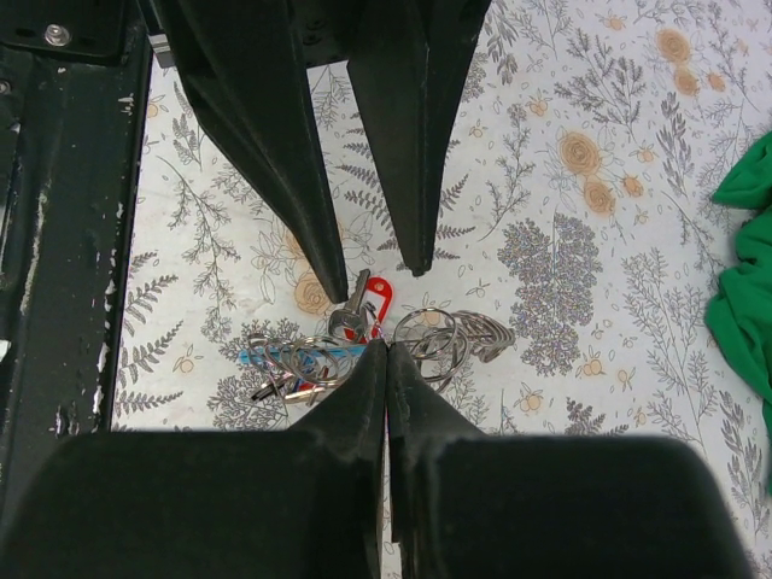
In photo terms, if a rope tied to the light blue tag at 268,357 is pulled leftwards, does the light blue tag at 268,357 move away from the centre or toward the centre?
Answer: away from the centre
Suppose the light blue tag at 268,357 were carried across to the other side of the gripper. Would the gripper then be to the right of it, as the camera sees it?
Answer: no
